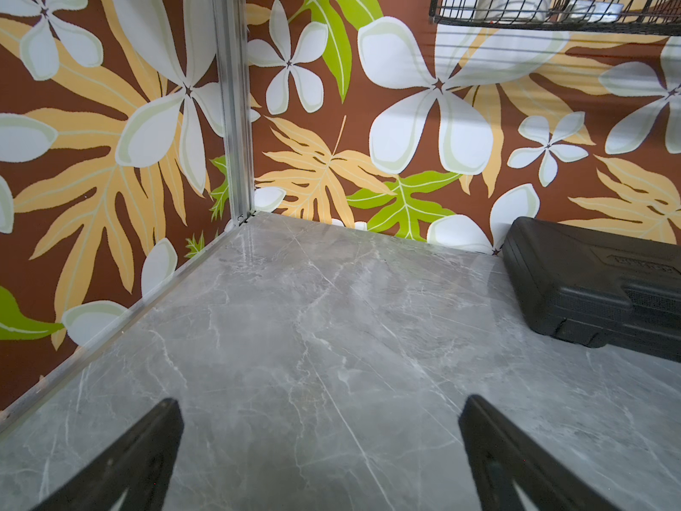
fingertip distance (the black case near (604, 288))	346 mm
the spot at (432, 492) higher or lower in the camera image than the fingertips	lower
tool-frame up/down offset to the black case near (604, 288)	down by 73 mm
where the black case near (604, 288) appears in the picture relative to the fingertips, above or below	above
